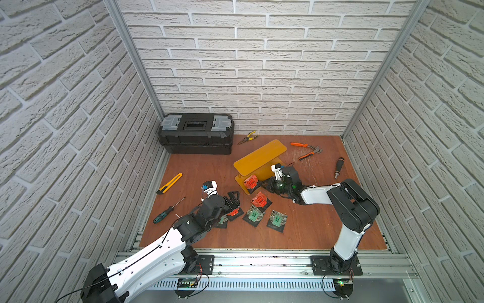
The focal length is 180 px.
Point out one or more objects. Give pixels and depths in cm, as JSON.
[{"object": "yellow utility knife", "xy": [169, 183], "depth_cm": 98.5}, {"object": "orange black pliers", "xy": [316, 150], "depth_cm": 114.5}, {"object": "black plastic toolbox", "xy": [209, 134], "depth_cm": 99.8}, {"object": "green handled screwdriver", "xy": [161, 216], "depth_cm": 86.2}, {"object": "aluminium frame rail", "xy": [227, 266], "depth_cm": 76.8}, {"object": "yellow black pliers", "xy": [243, 140], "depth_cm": 119.8}]
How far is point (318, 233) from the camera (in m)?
0.844
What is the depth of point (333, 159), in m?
1.109
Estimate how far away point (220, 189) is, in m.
0.978
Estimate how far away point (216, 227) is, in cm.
85.7
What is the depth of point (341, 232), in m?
0.595
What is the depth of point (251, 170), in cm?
88.6
